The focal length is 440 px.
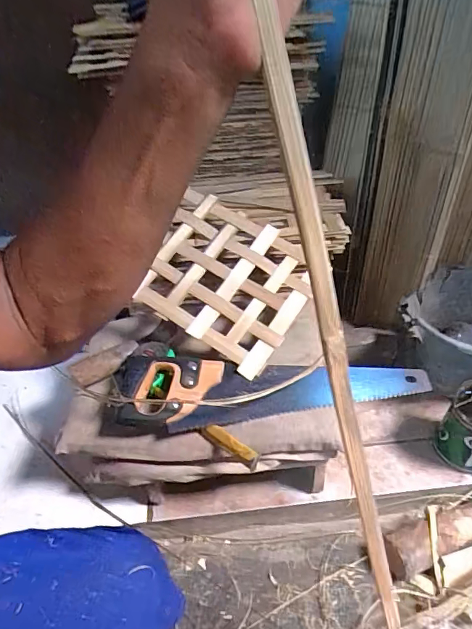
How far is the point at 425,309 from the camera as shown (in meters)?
0.876

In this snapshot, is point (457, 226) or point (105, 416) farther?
point (457, 226)

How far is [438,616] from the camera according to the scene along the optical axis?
561 millimetres

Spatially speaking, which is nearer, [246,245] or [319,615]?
[319,615]

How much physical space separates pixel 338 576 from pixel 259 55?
678 mm

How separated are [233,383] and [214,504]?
7.88 inches

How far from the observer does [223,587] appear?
2.060 ft

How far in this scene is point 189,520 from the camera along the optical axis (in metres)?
0.665

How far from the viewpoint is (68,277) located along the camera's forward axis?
0.297 metres

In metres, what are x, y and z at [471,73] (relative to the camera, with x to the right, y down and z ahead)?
(0.427, -0.434, 0.808)

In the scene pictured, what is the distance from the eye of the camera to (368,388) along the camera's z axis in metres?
0.657

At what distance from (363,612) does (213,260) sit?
0.561 m

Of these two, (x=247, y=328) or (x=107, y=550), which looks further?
(x=247, y=328)

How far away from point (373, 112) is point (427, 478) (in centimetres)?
77.3

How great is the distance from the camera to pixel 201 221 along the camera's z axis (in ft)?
2.513

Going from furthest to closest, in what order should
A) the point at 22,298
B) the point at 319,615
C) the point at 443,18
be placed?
the point at 443,18, the point at 319,615, the point at 22,298

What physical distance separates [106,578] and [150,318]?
0.447 meters

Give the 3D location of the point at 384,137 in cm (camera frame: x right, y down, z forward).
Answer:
(30.5, -36.3, 91.7)

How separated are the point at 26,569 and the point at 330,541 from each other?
0.452 m

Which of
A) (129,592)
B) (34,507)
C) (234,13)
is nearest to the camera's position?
(234,13)

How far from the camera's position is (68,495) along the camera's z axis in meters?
0.684

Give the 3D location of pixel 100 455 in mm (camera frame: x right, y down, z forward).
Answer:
(-189, 196, 606)

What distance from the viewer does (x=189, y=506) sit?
0.669m
